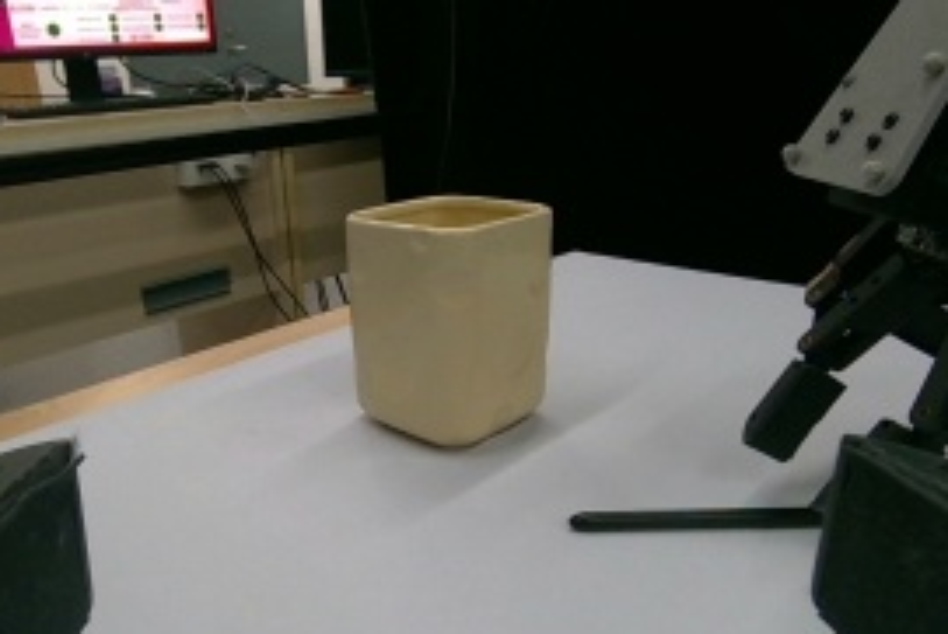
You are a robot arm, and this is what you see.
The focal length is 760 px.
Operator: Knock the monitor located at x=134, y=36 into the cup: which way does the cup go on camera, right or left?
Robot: Right.
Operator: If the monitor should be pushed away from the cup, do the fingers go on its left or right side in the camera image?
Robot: Right.
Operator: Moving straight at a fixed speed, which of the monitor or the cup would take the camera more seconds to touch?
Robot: The monitor.
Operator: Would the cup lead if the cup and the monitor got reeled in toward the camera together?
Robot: Yes.
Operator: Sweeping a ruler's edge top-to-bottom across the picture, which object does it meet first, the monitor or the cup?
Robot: The monitor.
